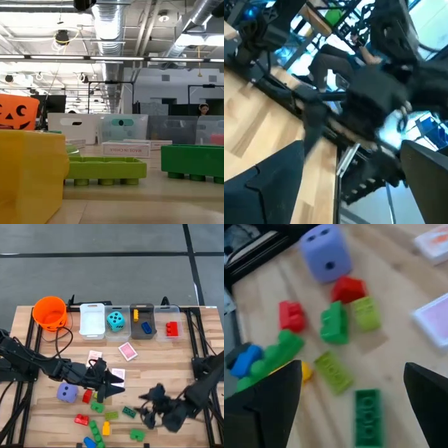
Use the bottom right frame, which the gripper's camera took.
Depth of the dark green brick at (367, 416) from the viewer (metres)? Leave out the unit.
0.238

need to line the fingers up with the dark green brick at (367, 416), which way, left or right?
right

